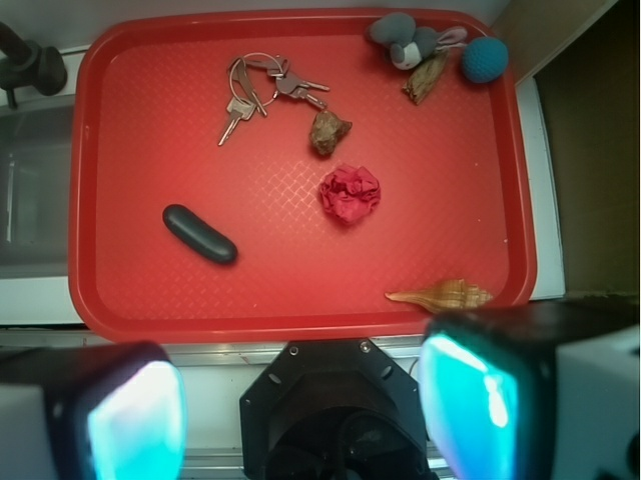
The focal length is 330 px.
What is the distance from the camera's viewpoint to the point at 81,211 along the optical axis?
0.278 metres

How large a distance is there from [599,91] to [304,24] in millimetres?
263

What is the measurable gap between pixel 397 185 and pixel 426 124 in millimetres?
66

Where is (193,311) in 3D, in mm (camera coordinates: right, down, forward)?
(-96, 58, 284)

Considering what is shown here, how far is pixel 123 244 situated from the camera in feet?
0.946

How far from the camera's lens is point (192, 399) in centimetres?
28.1

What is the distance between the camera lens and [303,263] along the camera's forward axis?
29.0cm

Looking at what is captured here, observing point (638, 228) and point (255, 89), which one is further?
point (255, 89)

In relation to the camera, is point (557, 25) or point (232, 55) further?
point (232, 55)

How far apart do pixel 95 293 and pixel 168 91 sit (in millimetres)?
196

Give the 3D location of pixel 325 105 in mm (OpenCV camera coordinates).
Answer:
(19, -128, 301)

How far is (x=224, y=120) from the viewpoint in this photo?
0.300 metres

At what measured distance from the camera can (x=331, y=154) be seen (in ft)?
0.982

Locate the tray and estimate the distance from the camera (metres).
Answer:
[301, 324], 0.274 metres

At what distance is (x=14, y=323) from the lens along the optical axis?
11.16 inches

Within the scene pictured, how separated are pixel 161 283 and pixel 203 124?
14.8 cm

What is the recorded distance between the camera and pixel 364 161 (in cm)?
29.9

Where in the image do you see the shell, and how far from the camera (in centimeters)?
[446, 294], 26.2 centimeters
